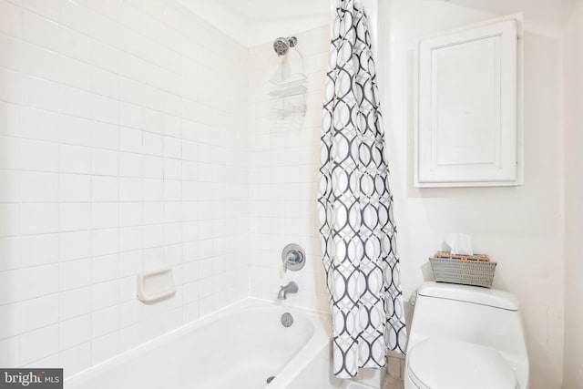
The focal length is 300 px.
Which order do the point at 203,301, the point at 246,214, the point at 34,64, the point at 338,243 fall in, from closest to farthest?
1. the point at 34,64
2. the point at 338,243
3. the point at 203,301
4. the point at 246,214

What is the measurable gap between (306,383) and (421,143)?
1369 millimetres

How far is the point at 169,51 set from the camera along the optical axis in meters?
1.56

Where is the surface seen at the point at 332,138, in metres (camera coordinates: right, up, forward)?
(0.21, 0.29, 1.53)

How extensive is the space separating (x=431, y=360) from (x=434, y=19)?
1.82 meters

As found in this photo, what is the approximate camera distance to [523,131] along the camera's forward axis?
1.54 m

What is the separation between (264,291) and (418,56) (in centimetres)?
177

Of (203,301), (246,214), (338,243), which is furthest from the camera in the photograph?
(246,214)

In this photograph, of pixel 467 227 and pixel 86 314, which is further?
pixel 467 227

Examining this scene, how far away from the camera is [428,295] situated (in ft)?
5.09

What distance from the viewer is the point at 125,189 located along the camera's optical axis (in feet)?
4.41

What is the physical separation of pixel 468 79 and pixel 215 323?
6.34 ft

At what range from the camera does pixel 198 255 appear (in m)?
1.72

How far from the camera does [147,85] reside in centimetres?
144

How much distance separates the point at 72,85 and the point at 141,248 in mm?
731

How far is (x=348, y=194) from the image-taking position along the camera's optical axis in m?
1.47

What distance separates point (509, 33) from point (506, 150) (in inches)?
23.3

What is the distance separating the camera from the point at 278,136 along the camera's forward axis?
205 centimetres

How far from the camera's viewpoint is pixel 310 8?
1.96m

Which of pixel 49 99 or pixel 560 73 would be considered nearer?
pixel 49 99

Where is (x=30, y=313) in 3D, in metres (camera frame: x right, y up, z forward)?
(-0.91, -0.42, 1.05)

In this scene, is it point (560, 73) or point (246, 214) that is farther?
point (246, 214)

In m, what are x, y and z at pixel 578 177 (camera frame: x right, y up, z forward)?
(1.26, 0.08, 1.33)
